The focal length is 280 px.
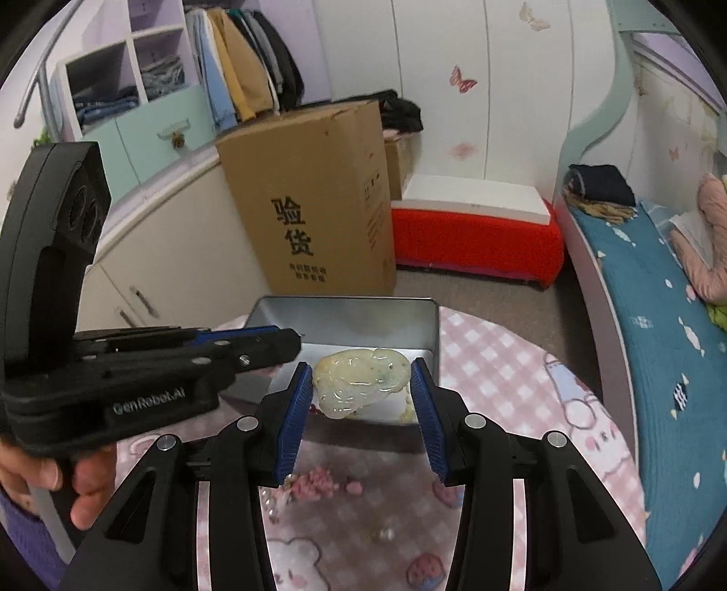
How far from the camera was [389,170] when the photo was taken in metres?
1.03

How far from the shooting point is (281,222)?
863 mm

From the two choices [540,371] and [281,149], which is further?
[281,149]

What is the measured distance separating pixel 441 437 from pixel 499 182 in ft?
4.69

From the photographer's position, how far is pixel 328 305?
0.716ft

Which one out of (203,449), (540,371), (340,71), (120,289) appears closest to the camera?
(203,449)

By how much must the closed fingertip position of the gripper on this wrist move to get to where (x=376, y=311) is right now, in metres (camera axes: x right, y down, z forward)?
(0.013, -0.030, 0.086)

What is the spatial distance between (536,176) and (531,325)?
2.411ft

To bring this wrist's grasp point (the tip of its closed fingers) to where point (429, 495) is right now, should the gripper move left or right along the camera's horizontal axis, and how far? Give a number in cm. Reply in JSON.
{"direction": "right", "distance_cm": 4.8}

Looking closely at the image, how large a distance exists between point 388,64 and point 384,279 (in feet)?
3.29

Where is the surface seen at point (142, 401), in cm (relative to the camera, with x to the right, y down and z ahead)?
(-6.0, 2.7, 5.7)

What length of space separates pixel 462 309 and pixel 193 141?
1261 mm

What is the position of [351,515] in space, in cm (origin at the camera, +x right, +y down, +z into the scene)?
(-0.5, 15.0, 15.7)

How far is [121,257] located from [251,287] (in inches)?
22.33

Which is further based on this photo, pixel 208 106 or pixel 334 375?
pixel 208 106

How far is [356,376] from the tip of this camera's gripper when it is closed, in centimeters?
1.4

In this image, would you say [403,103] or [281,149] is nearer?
[281,149]

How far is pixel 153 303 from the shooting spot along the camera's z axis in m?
0.64

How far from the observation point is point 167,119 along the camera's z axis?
1.937ft

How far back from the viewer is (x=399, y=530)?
14.5 cm

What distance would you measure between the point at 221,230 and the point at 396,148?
27.88 inches

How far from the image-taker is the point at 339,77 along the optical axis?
1020mm

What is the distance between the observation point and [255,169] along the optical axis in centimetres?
73.1

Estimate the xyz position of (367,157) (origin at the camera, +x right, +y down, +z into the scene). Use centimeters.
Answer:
(2.7, -42.5, 74.7)

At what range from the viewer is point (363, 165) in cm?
72.7

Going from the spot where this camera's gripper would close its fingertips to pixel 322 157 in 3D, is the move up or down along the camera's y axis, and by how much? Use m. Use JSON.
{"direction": "up", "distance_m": 0.407}

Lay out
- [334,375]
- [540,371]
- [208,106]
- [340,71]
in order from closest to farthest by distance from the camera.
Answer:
[334,375], [540,371], [208,106], [340,71]
